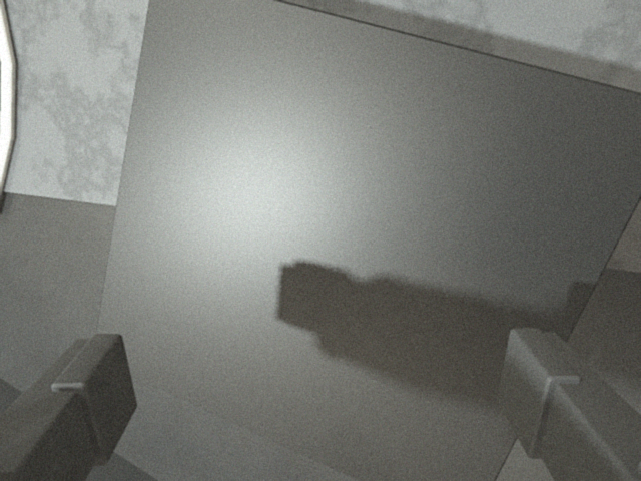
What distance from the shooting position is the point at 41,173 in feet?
0.819

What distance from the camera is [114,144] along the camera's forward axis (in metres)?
0.233

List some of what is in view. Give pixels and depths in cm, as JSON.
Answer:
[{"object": "box", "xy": [356, 228], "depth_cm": 13.8}]

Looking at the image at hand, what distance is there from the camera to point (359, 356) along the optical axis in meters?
0.147

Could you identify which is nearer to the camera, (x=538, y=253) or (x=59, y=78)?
(x=538, y=253)

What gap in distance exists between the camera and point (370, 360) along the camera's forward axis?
0.147 m

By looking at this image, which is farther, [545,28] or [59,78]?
[59,78]

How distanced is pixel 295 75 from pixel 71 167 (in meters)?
0.176

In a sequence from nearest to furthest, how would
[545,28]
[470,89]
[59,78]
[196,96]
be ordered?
[470,89], [196,96], [545,28], [59,78]

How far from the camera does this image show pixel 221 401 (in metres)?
0.166

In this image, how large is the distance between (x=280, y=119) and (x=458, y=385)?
0.349 ft

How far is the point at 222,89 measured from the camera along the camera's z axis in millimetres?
140

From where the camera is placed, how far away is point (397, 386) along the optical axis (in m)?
0.146

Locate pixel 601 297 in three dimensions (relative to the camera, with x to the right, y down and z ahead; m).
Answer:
(0.126, 0.025, 0.187)

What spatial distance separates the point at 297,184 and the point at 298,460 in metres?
0.182

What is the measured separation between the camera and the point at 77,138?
238mm

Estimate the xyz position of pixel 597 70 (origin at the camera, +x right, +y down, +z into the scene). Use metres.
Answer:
(0.112, -0.069, 0.169)

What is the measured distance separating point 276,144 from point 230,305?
0.062 metres
